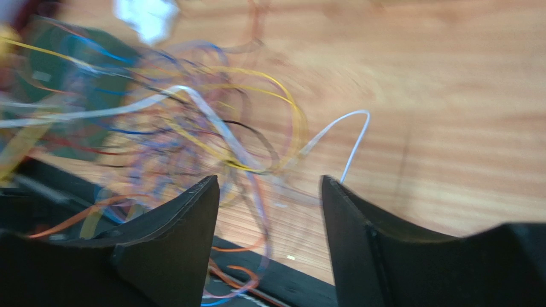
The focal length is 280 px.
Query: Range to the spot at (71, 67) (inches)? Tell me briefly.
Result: The depth of the spot at (71, 67) is 18.7 inches.
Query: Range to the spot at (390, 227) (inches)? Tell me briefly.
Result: The depth of the spot at (390, 227) is 3.1 inches.
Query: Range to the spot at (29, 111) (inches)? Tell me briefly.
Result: The depth of the spot at (29, 111) is 18.5 inches.
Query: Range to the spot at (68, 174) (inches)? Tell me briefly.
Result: The depth of the spot at (68, 174) is 17.6 inches.
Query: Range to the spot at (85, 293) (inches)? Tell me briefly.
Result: The depth of the spot at (85, 293) is 1.9 inches.
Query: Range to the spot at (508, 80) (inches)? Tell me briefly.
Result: The depth of the spot at (508, 80) is 8.2 inches.
